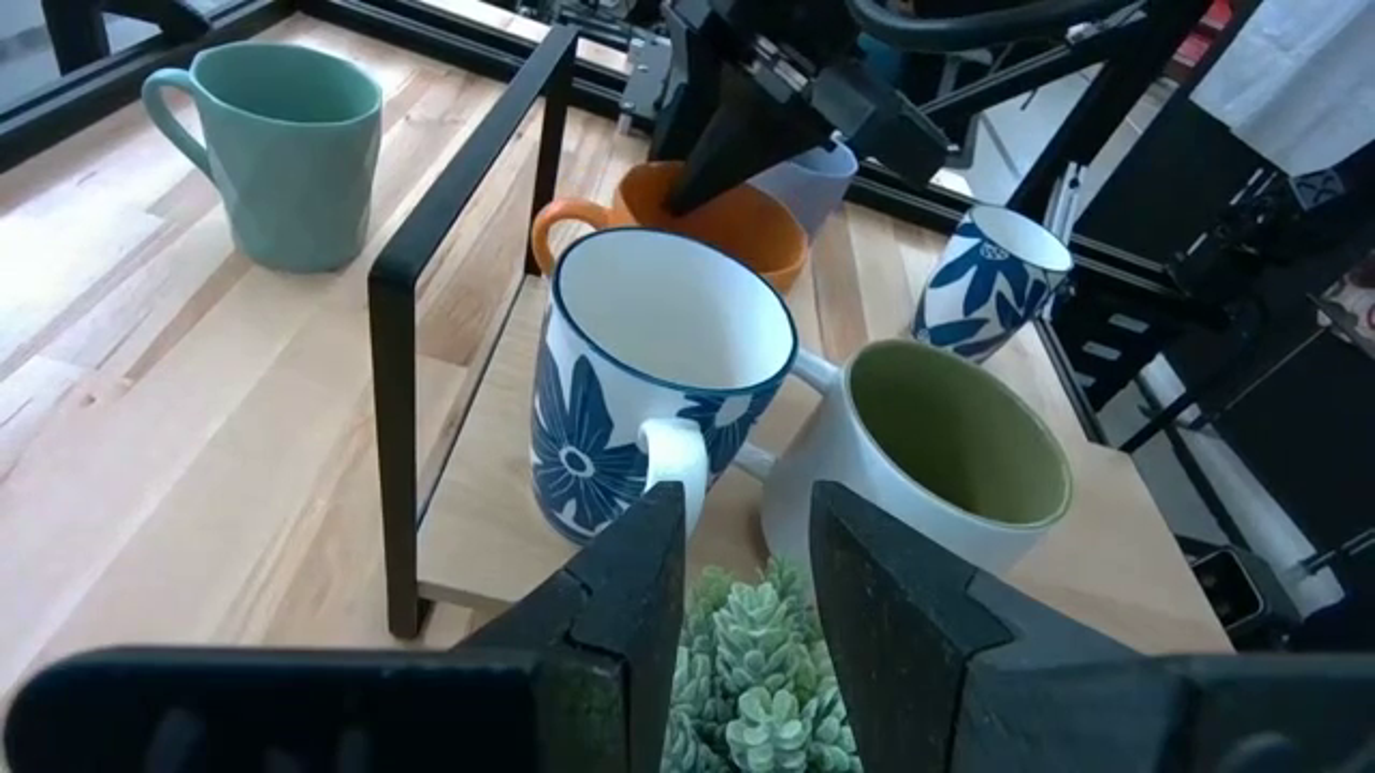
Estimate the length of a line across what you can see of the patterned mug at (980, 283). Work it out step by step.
Physical size ~ 7.6 cm
Endpoints: (940, 260), (1033, 313)
Size in pixels = sqrt((1033 - 940)**2 + (313 - 260)**2) = 107 px
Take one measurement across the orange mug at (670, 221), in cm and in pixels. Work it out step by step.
Physical size ~ 12.0 cm
Endpoints: (539, 212), (805, 232)
Size in pixels = sqrt((805 - 539)**2 + (232 - 212)**2) = 267 px
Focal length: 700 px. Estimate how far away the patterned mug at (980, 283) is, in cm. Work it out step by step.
Depth = focal length * physical size / size in pixels = 700 * 7.6 / 107 = 49.7 cm
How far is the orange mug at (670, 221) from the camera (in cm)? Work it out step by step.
Depth = focal length * physical size / size in pixels = 700 * 12.0 / 267 = 31.5 cm
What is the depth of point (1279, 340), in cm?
222.3
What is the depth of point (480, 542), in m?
0.269
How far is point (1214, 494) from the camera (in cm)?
219.8
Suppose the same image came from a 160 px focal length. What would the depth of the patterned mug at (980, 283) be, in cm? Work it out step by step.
Depth = focal length * physical size / size in pixels = 160 * 7.6 / 107 = 11.4 cm
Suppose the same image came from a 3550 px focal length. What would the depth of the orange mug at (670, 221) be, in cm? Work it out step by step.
Depth = focal length * physical size / size in pixels = 3550 * 12.0 / 267 = 159.6 cm
